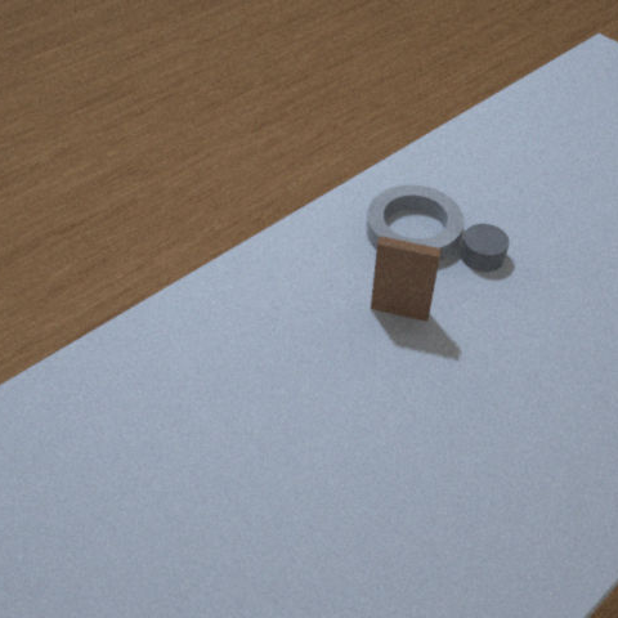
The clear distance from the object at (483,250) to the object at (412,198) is 5mm.
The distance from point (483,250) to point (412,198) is 121mm.
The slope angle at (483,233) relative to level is 0°.
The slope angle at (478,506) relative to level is 0°.
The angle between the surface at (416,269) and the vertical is 0°.
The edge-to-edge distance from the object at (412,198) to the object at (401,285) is 66mm.
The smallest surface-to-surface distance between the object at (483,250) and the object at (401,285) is 88mm.
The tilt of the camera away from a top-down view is 41°.
